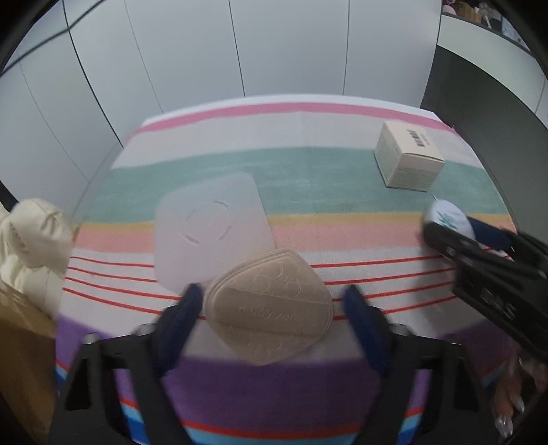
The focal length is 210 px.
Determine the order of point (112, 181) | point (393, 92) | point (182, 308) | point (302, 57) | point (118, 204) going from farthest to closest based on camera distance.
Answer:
point (393, 92), point (302, 57), point (112, 181), point (118, 204), point (182, 308)

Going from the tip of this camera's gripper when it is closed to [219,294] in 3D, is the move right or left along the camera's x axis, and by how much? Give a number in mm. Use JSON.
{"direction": "left", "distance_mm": 26}

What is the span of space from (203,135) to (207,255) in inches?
7.11

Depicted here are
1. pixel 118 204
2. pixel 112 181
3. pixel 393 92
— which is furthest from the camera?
pixel 393 92

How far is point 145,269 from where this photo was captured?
0.149m

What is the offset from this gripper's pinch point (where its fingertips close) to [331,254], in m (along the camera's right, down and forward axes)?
(0.042, -0.019, 0.016)

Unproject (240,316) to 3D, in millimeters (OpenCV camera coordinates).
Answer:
(-16, 42, 99)

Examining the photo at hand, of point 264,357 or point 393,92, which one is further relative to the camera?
point 393,92

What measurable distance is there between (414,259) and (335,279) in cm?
7.0

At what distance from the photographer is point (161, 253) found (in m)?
0.127

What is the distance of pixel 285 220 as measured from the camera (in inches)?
6.43

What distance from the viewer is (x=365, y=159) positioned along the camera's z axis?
0.638 ft

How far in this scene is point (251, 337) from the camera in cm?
10.1

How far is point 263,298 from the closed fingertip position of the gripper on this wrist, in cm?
3.0

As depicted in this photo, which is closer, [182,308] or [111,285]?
[182,308]

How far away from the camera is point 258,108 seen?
0.261 metres

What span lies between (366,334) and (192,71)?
3.617 feet

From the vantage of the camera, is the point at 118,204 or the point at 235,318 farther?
the point at 118,204

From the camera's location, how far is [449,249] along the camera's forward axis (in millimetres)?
106

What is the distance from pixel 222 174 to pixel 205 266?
0.106 m

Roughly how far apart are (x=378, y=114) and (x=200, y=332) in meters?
0.338

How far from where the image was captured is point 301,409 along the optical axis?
0.095m

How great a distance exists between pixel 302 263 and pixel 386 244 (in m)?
0.082

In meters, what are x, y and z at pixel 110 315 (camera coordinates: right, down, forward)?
(-0.137, 0.070, 0.128)

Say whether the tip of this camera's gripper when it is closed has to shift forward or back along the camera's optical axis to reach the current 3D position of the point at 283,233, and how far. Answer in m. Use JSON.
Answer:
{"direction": "forward", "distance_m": 0.027}

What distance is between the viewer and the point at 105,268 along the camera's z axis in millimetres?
150

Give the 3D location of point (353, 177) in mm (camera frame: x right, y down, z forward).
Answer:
(76, -52, 183)
